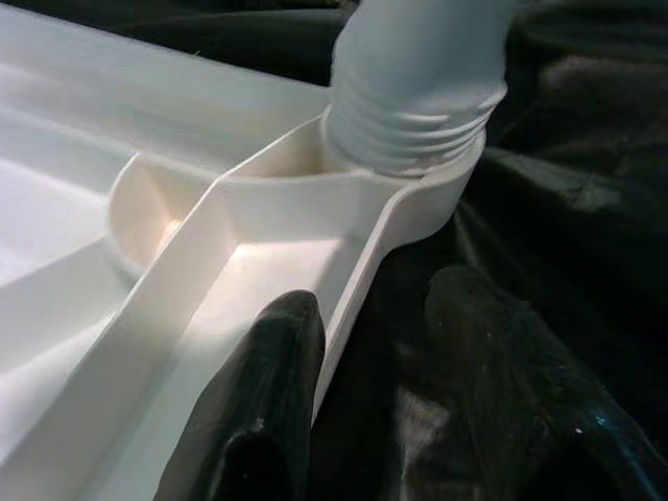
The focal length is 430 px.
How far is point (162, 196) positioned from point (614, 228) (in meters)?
0.186

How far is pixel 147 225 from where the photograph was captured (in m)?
0.159

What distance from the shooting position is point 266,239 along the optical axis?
164mm

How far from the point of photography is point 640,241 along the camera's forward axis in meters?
0.177

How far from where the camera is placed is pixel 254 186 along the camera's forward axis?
15.0cm

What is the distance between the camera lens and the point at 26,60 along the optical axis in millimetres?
205

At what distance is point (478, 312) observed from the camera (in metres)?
0.077

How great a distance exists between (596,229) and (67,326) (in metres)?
0.205

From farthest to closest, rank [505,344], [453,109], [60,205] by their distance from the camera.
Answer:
1. [60,205]
2. [453,109]
3. [505,344]

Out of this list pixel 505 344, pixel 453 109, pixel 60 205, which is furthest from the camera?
pixel 60 205

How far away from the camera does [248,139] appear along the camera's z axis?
0.595 ft

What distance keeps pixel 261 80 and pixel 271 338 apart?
140mm

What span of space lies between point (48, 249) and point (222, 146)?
7.7 centimetres

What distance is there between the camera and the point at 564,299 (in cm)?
16.4

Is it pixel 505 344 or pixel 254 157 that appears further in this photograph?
pixel 254 157

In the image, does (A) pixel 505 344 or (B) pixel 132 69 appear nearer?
(A) pixel 505 344

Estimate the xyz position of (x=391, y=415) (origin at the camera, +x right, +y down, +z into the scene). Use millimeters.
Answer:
(17, 52, 134)

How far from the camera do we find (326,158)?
0.168m

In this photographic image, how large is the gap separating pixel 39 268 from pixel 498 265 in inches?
6.41

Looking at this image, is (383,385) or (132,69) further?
(132,69)

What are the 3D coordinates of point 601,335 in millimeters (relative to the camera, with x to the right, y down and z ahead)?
(96, 31, 156)

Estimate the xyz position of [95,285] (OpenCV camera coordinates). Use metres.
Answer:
(-0.082, 0.012, 0.142)

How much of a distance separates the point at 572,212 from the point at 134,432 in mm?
185
